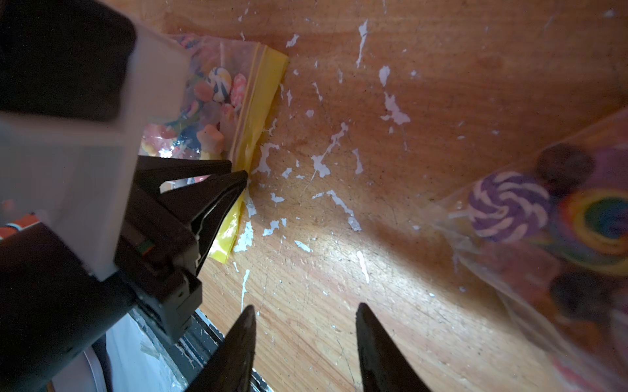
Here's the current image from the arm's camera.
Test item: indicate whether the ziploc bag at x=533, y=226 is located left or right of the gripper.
right
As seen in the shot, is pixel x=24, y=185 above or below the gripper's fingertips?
above
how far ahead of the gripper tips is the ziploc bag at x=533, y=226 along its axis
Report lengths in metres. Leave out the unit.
0.006
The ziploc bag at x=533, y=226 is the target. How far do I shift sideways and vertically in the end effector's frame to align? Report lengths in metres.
right: 0.084 and up: 0.040
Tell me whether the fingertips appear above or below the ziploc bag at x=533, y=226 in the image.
below
